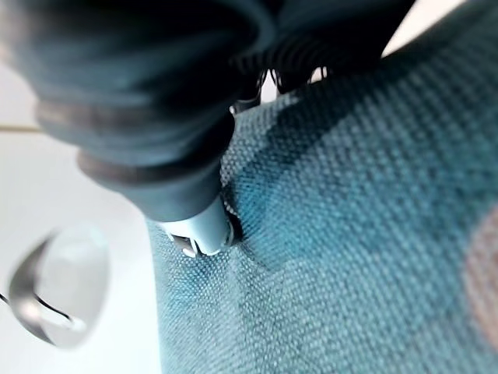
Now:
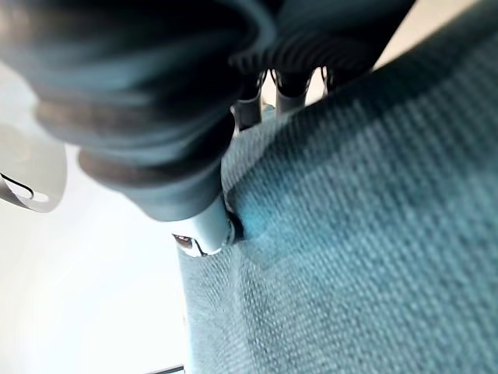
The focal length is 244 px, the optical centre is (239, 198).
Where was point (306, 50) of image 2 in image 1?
on the gripper
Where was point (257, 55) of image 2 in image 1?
on the gripper
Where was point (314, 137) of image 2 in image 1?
moved
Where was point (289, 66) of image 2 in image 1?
on the gripper
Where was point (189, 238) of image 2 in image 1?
on the gripper
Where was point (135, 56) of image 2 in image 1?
on the gripper
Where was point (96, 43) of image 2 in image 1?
on the gripper
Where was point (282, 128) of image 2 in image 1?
on the gripper
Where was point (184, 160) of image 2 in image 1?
on the gripper
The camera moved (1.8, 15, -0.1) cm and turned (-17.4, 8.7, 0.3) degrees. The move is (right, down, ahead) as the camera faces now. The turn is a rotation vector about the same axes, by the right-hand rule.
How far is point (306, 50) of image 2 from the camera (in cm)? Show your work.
In image 1: it moves with the camera, so can't triangulate
Depth ≈ 6.8 cm
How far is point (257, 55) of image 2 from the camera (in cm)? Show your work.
In image 1: it moves with the camera, so can't triangulate
Depth ≈ 6.6 cm
